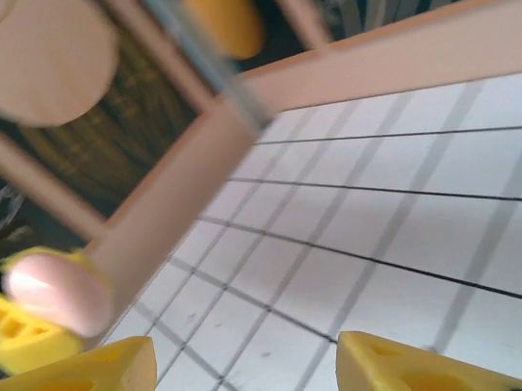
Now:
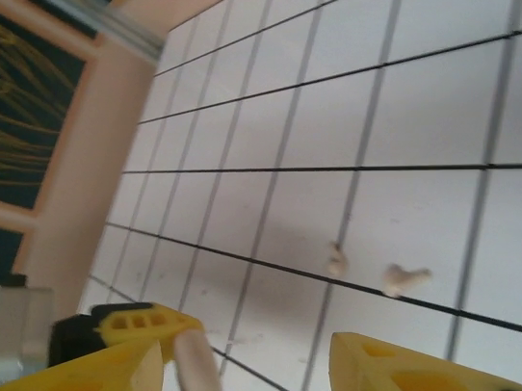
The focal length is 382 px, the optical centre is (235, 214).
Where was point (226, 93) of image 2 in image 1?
[331, 178]
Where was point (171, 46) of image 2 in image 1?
[280, 124]
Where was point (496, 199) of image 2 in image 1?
out of view
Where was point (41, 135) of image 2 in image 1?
[141, 160]
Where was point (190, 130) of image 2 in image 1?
[281, 199]
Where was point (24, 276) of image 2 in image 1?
moved
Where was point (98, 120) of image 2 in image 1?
[191, 165]
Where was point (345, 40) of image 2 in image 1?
[471, 166]
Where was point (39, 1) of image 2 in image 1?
[185, 55]
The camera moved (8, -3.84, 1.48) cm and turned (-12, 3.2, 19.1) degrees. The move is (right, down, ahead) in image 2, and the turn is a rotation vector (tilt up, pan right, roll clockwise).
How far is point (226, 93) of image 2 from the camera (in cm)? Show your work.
Match in image 1: (331, 178)
Lens distortion: small
Corrected for the turn = (331, 178) rotated by (12, -3.2, -19.1) degrees = (282, 69)
Parallax in x = 282 − 226 = 56 px
Pixels from centre = 282 − 235 = 47 px
Depth = (focal length × move right − pixels from centre × move ahead) / parallax = (382 × 8 − 47 × 1.48) / 56 = (3056 − 69.56) / 56 = 2986.44 / 56 = 53.3 cm
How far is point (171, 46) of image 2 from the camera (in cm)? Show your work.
Match in image 1: (280, 124)
Lens distortion: small
Corrected for the turn = (280, 124) rotated by (12, -3.2, -19.1) degrees = (213, 28)
Parallax in x = 213 − 171 = 42 px
Pixels from centre = 213 − 235 = -22 px
Depth = (focal length × move right − pixels from centre × move ahead) / parallax = (382 × 8 − (-22) × 1.48) / 42 = (3056 − (-32.56)) / 42 = 3088.56 / 42 = 73.5 cm
